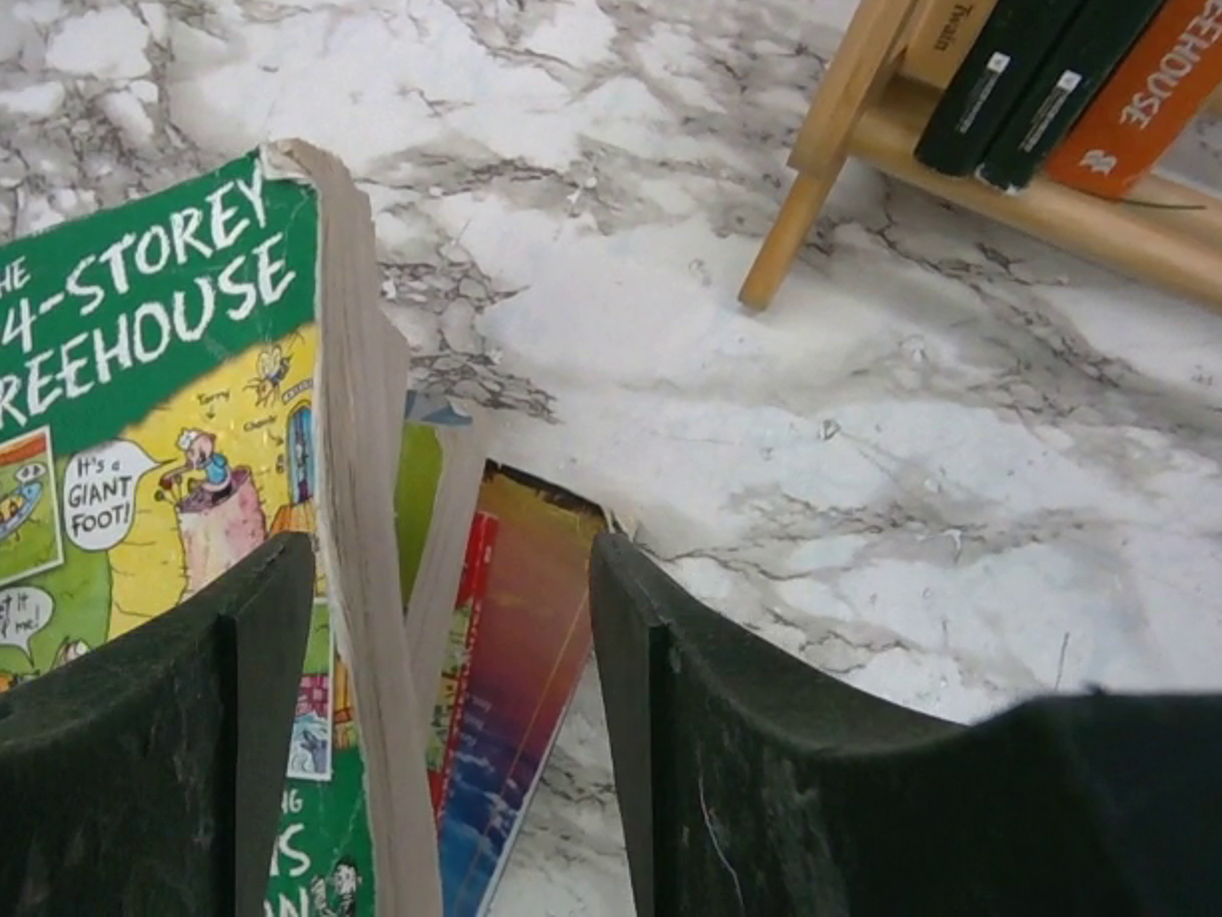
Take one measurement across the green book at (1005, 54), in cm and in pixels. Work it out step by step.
True size: about 1.6 cm
Endpoints: (979, 37), (1034, 73)
Size in pixels = sqrt((1034 - 979)^2 + (73 - 37)^2) = 66 px
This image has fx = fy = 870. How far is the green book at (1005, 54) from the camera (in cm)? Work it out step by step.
Distance = focal length * true size / size in pixels = 870 * 1.6 / 66 = 21.1 cm
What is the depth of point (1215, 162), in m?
0.321
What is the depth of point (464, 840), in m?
0.290
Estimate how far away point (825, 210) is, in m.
0.343
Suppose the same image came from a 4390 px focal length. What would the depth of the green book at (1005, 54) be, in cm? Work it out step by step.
Distance = focal length * true size / size in pixels = 4390 * 1.6 / 66 = 106.4 cm
